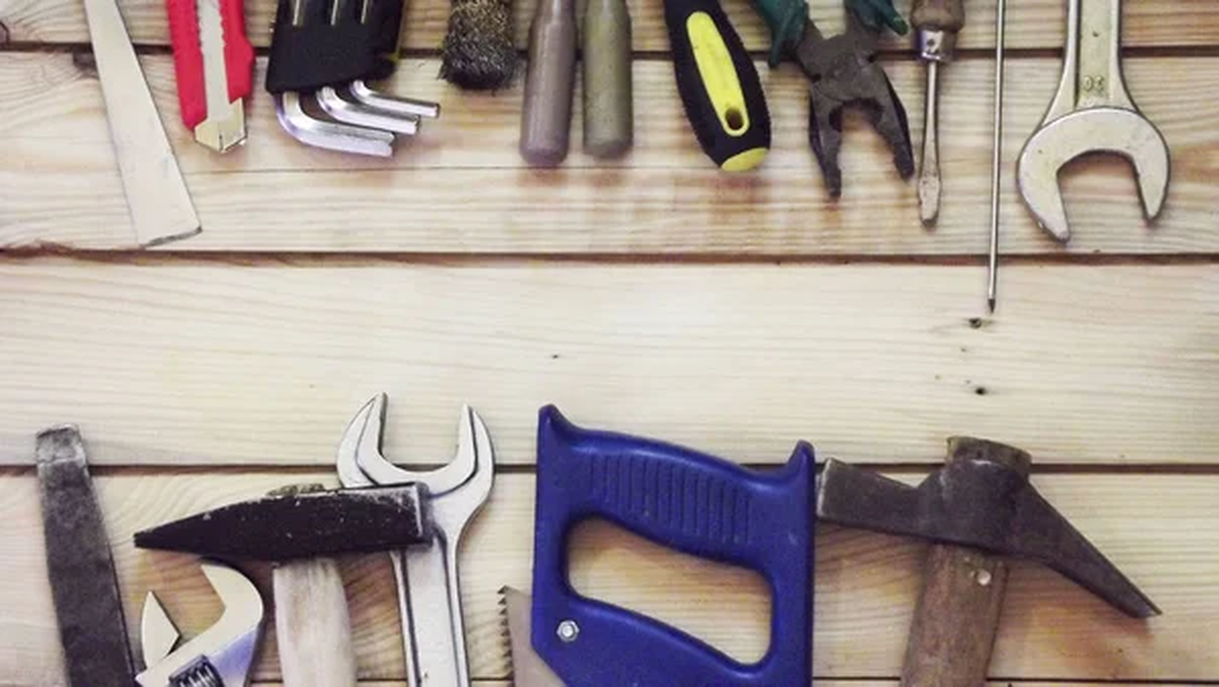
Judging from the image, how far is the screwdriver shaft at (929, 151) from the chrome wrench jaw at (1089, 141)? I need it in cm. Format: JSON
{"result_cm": 6.4}
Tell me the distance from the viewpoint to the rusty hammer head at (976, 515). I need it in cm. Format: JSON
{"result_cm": 78.4}
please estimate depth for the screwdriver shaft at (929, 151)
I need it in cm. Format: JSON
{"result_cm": 82.1}
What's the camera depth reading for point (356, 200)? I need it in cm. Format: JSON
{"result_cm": 82.8}
